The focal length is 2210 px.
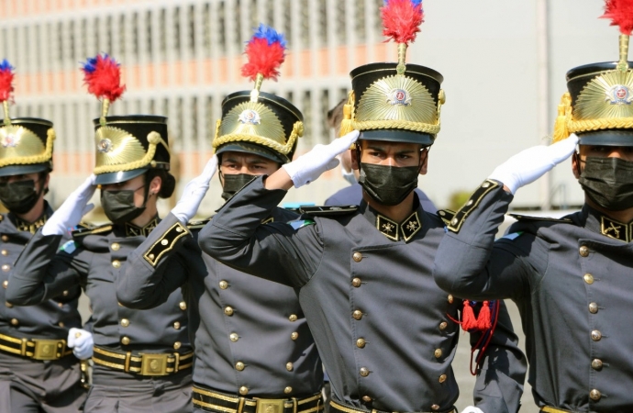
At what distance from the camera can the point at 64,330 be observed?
15586mm

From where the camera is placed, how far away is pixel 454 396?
372 inches

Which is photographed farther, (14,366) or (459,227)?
(14,366)

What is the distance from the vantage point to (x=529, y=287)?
28.9ft

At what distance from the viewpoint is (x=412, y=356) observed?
9.09 meters

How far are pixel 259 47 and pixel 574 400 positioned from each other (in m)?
3.58

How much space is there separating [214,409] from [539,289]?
9.12ft

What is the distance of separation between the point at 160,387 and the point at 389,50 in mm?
61045

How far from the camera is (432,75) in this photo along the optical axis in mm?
9609

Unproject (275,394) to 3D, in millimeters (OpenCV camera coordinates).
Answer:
(-204, 936, 11016)

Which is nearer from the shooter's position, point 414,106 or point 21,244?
point 414,106

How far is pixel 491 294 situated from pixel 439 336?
74 centimetres

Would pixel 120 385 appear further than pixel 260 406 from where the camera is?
Yes

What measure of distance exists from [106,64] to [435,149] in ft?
183

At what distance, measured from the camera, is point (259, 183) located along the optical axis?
9.21 meters

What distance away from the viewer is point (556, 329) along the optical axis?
868 centimetres

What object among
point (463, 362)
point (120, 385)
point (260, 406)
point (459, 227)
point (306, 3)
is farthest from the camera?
point (306, 3)

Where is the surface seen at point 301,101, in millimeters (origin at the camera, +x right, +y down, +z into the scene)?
(-545, -3785, 79562)

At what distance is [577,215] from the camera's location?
9.01 metres

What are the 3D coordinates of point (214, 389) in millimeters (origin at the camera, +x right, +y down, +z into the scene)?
(-514, 920, 11102)

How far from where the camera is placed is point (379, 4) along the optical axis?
73.7 meters

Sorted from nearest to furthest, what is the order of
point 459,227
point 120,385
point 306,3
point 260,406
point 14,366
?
1. point 459,227
2. point 260,406
3. point 120,385
4. point 14,366
5. point 306,3

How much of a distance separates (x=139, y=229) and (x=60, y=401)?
2.24 meters
